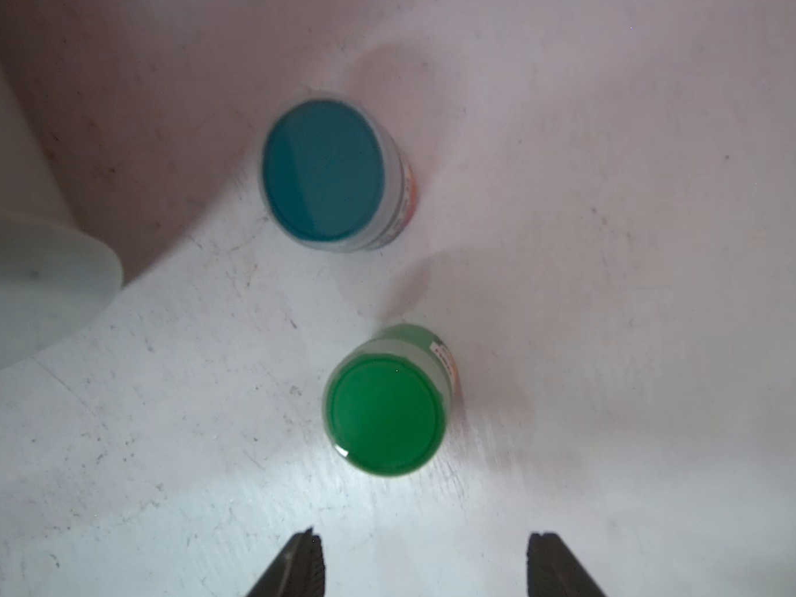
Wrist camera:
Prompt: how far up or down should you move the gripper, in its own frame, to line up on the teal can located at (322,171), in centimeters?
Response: up: 7.9 cm

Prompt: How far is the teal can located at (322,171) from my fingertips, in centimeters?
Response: 9.0 cm

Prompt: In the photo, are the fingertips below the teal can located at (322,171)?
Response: yes

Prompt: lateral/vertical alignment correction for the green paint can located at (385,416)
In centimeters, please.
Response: left: 1.3 cm, up: 2.4 cm

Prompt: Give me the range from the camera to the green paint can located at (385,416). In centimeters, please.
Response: 10.3 cm

